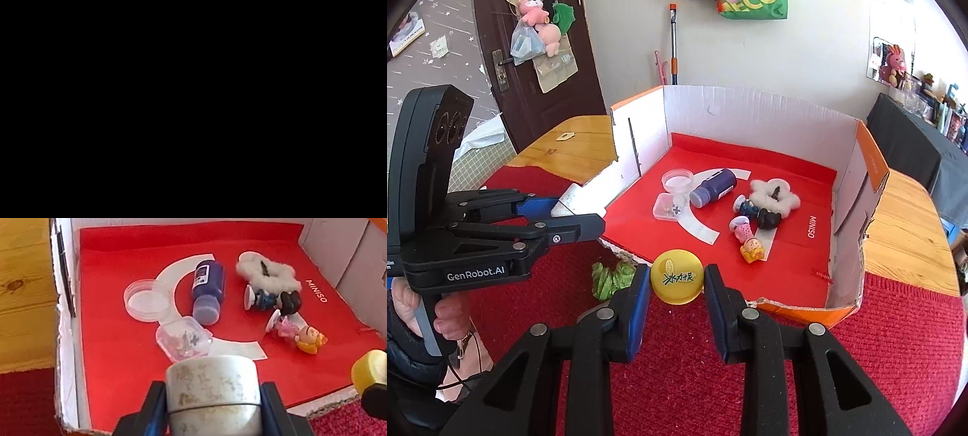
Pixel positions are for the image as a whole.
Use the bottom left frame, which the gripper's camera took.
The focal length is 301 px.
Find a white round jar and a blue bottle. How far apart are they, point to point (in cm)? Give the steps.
White round jar: at (211, 399), depth ≈ 9.5 cm
Blue bottle: at (209, 291), depth ≈ 24.0 cm
Gap across the image ≈ 4.6 cm
Depth gap = 24.0 − 9.5 = 14.5 cm
Straight-line distance = √(gap across the image² + depth gap²) = √(4.6² + 14.5²) = 15.2 cm
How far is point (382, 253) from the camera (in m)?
0.251
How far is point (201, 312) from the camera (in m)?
0.230
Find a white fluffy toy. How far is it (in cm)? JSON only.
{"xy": [269, 273], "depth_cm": 29.6}
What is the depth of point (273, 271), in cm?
29.5
